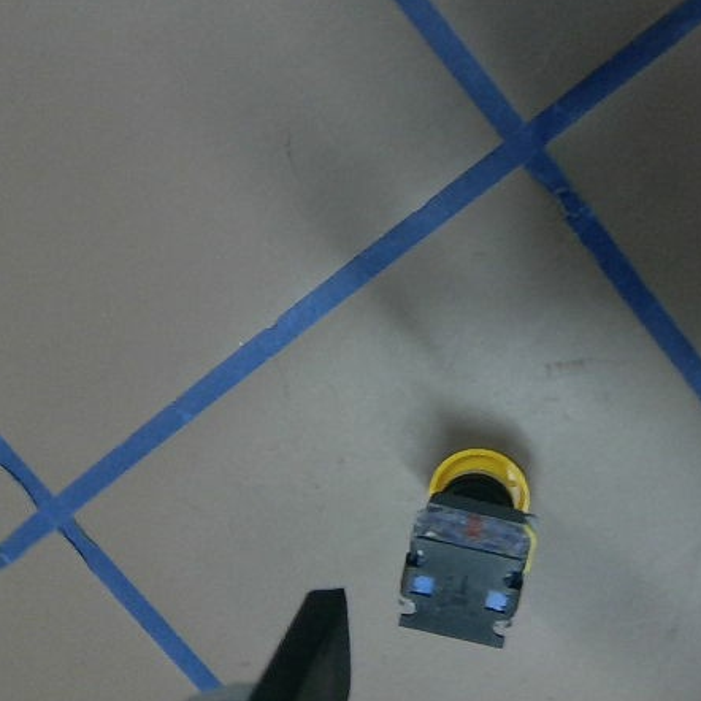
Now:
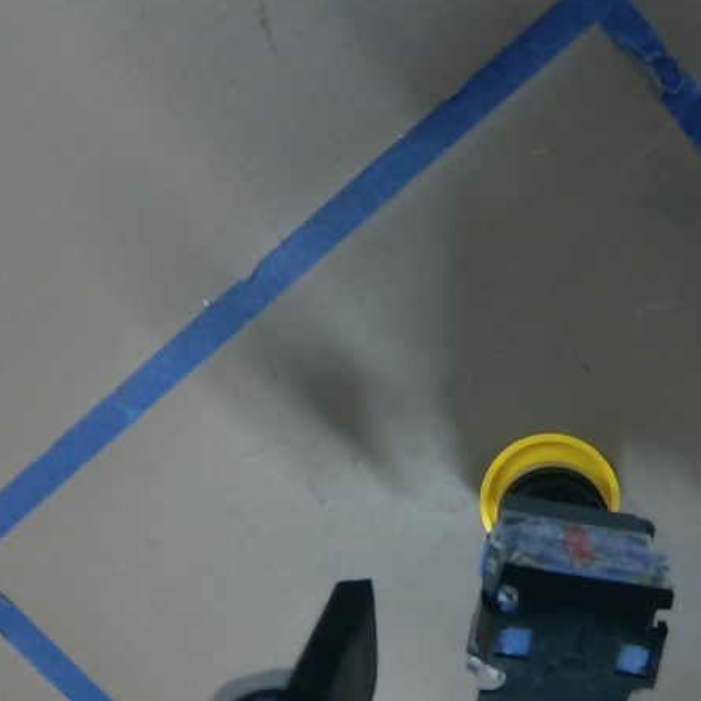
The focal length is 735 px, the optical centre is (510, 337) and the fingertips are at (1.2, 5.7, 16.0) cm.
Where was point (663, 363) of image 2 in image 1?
[563, 404]
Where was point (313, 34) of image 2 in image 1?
[322, 163]
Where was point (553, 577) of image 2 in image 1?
[449, 546]
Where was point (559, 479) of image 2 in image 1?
[480, 482]
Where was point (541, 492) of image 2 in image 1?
[463, 491]
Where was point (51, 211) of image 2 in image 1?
[137, 274]
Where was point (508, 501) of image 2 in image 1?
[435, 497]
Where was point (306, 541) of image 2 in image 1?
[306, 514]
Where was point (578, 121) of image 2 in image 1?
[505, 232]
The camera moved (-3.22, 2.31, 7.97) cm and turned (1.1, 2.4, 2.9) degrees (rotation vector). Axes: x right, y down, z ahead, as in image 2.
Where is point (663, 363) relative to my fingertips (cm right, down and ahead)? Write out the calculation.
In image 1: (563, 404)
Lens distortion: small
With the camera's turn undone = (563, 404) rotated by (-1.1, -2.4, -2.9) degrees = (536, 416)
Shift in x = 536 - 663 = -127 px
Pixels from centre = 536 - 510 = 26 px
Depth = (focal length × move right - pixels from centre × move ahead) / shift = (735 × (-3.22) - 26 × 7.97) / (-127) = (-2366.7 - 207.22) / (-127) = -2573.92 / (-127) = 20.3 cm
Right of the camera = (x - centre x) × depth / focal length = (663 - 510) × 20.3 / 735 = 4.2 cm
Down from the camera = (y - centre y) × depth / focal length = (363 - 337) × 20.3 / 735 = 0.7 cm
From the fingertips = (right, down, depth) - fingertips = (4.2, 0.7, 20.3) - (1.2, 5.7, 16.0) = (3.0, -5.0, 4.3) cm
Between the fingers? no
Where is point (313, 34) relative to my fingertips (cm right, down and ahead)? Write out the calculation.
In image 1: (322, 163)
Lens distortion: small
With the camera's turn undone = (322, 163) rotated by (-1.1, -2.4, -2.9) degrees = (281, 186)
Shift in y = 186 - 34 = 152 px
Pixels from centre = 186 - 337 = -151 px
Depth = (focal length × move down - pixels from centre × move ahead) / shift = (735 × 2.31 - (-151) × 7.97) / 152 = (1697.85 - (-1203.47)) / 152 = 2901.32 / 152 = 19.1 cm
Right of the camera = (x - centre x) × depth / focal length = (313 - 510) × 19.1 / 735 = -5.1 cm
Down from the camera = (y - centre y) × depth / focal length = (34 - 337) × 19.1 / 735 = -7.9 cm
From the fingertips = (right, down, depth) - fingertips = (-5.1, -7.9, 19.1) - (1.2, 5.7, 16.0) = (-6.3, -13.6, 3.1) cm
Between the fingers? no
